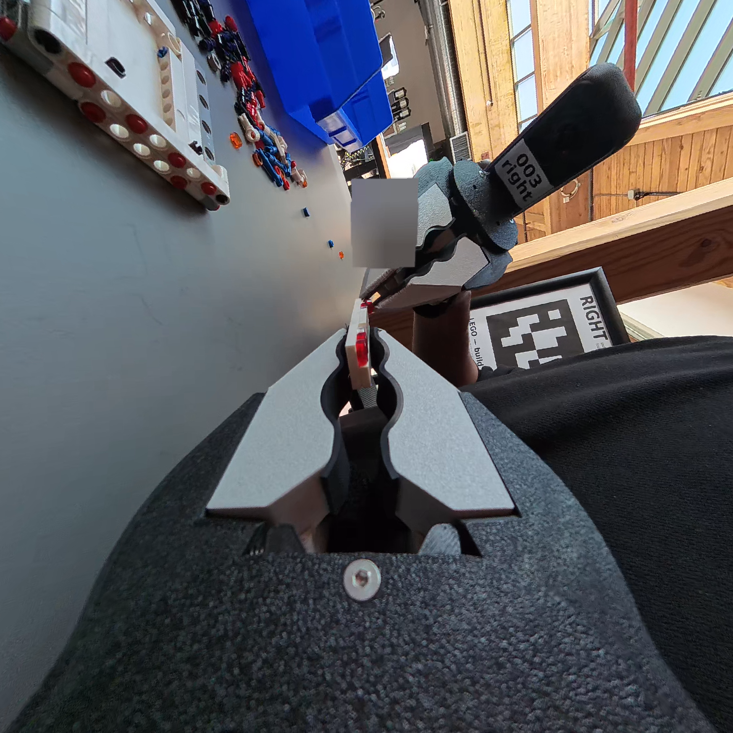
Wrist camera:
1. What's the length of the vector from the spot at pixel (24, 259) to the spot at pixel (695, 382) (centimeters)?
34.2 cm
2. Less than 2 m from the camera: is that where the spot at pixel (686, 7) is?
no
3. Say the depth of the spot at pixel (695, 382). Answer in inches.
8.3 in
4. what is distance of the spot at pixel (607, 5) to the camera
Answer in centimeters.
429.7 cm
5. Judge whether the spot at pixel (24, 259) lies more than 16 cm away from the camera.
no
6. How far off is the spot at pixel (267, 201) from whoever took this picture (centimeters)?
22.0 cm
